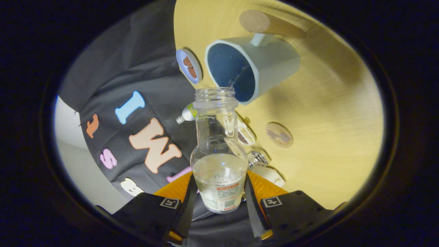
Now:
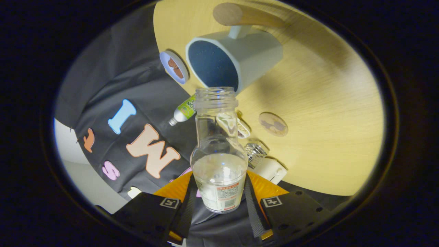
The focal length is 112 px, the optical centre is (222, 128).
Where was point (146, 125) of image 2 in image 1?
[153, 119]
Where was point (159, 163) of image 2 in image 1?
[159, 158]
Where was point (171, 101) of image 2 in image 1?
[181, 99]
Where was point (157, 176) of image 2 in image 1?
[155, 171]
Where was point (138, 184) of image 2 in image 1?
[133, 176]
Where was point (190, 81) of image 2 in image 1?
[203, 82]
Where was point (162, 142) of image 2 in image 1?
[166, 138]
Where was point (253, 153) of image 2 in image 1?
[255, 161]
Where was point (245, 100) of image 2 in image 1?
[254, 107]
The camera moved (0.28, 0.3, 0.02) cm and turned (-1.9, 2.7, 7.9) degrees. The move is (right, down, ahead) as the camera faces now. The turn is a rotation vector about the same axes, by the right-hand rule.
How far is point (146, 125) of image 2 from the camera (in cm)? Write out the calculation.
Same point in image 1: (153, 119)
Lens distortion: too large to triangulate
Depth ≈ 66.3 cm
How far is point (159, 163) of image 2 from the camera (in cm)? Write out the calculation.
Same point in image 1: (159, 158)
Lens distortion: too large to triangulate
Depth ≈ 68.3 cm
